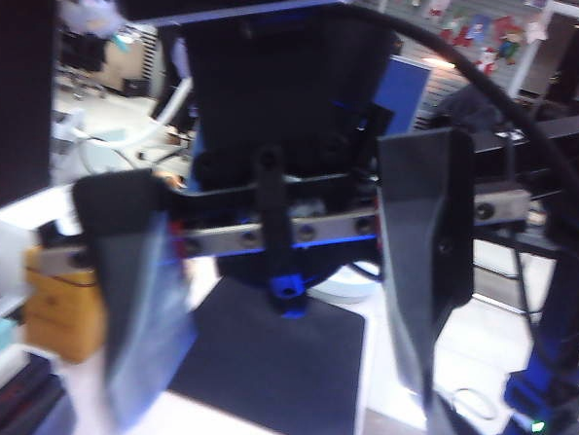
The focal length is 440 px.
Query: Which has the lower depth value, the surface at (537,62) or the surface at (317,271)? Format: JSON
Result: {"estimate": "surface at (317,271)"}
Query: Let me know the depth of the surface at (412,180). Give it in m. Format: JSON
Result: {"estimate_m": 0.129}
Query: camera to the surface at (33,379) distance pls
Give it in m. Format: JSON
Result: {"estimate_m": 0.451}
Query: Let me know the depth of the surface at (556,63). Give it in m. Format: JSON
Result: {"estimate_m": 4.662}
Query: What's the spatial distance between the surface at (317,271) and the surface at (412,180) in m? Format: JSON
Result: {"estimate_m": 0.055}
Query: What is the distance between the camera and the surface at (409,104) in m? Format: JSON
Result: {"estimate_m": 2.229}
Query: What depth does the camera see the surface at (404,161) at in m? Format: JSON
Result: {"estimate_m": 0.130}
